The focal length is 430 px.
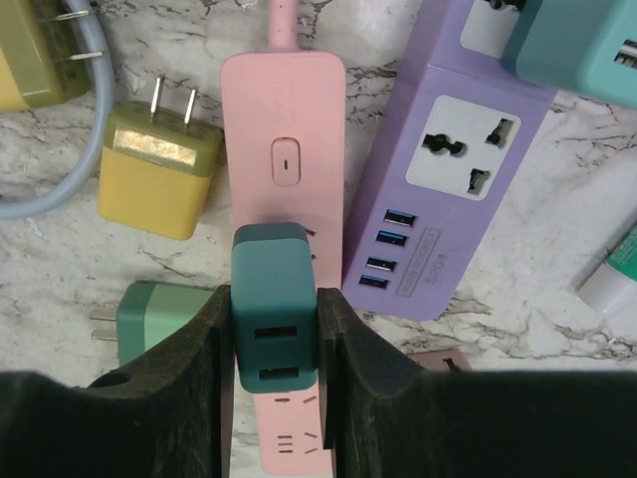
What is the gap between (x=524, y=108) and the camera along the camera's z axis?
15.5 centimetres

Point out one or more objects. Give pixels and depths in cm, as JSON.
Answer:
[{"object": "purple power strip", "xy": [448, 169], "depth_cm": 16.4}, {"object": "dark teal charger plug", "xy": [272, 264], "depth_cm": 13.5}, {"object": "pink power strip", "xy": [284, 129], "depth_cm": 15.6}, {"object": "marble table", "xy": [5, 289], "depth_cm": 21.2}]

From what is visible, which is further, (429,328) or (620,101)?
(429,328)

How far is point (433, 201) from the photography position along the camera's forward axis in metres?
0.17

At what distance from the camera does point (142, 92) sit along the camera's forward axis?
0.17 metres

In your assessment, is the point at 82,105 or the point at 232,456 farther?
the point at 232,456

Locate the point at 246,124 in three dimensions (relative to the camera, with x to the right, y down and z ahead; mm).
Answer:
(-26, -41, 154)

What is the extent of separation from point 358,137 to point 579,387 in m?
0.16

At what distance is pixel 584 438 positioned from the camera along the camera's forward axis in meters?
0.03

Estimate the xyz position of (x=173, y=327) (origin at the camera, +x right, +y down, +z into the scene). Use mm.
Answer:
(-67, 41, 196)

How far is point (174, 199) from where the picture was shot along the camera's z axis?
16.7cm

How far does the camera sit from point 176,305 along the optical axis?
0.20 metres

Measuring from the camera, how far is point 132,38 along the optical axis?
0.16 m

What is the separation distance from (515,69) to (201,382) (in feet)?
0.44

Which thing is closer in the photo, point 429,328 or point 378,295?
point 378,295

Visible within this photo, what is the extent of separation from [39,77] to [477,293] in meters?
0.22

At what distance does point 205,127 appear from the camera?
0.549 feet

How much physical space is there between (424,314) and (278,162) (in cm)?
9.5
